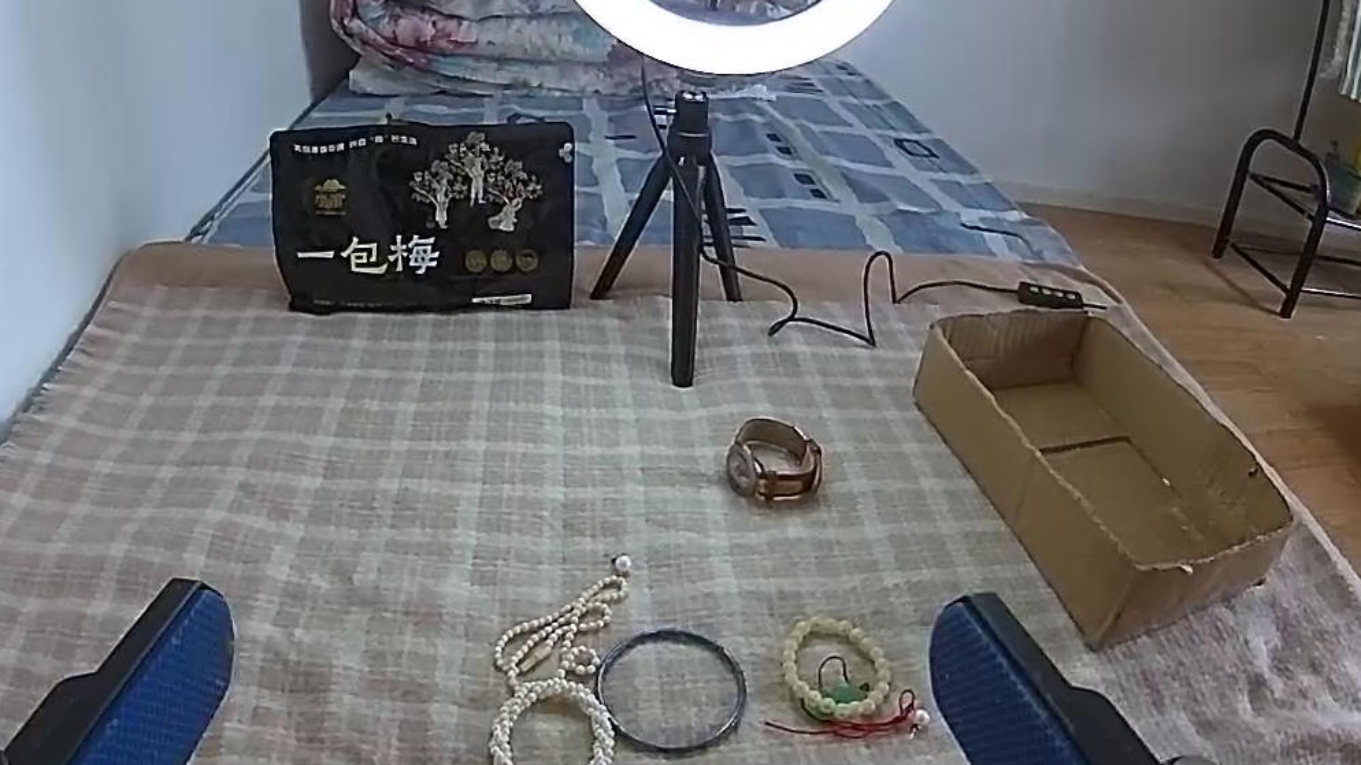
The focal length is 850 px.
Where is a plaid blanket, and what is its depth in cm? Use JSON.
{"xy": [323, 476], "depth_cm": 48.8}
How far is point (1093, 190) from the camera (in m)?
1.868
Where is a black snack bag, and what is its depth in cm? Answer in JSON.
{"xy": [426, 223], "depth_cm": 63.4}
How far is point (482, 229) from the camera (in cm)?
63.9
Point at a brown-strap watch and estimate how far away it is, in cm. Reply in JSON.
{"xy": [775, 463], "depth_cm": 51.6}
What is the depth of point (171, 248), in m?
0.707
